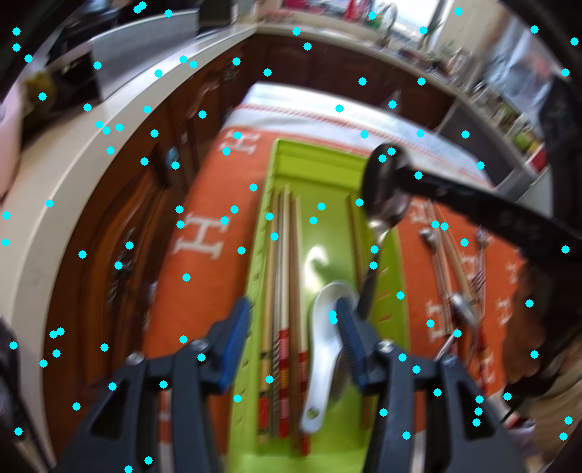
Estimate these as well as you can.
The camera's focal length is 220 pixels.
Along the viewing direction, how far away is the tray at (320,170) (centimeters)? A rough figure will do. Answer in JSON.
{"answer_cm": 24}
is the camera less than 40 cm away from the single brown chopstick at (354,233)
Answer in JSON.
{"answer": true}
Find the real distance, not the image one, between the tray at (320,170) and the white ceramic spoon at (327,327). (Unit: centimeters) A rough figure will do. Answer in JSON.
{"answer_cm": 17}
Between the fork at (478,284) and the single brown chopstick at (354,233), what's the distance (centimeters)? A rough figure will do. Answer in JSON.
{"answer_cm": 20}
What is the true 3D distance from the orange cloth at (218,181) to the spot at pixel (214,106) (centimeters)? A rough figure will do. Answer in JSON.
{"answer_cm": 44}
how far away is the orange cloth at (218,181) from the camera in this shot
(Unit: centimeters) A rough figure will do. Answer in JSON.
{"answer_cm": 23}
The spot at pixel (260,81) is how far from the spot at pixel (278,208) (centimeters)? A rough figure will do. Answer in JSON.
{"answer_cm": 102}
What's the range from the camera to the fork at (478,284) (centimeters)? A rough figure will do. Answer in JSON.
{"answer_cm": 22}
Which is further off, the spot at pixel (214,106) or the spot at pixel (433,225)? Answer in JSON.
{"answer": "spot at pixel (214,106)"}
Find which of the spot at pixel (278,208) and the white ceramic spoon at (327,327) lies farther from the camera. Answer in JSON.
{"answer": "spot at pixel (278,208)"}
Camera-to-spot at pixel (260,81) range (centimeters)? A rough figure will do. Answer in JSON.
{"answer_cm": 87}
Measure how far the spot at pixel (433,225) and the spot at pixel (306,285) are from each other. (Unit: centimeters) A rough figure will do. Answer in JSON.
{"answer_cm": 20}
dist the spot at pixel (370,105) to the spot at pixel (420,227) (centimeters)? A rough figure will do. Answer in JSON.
{"answer_cm": 103}
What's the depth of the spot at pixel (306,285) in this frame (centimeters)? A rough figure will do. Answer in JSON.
{"answer_cm": 19}
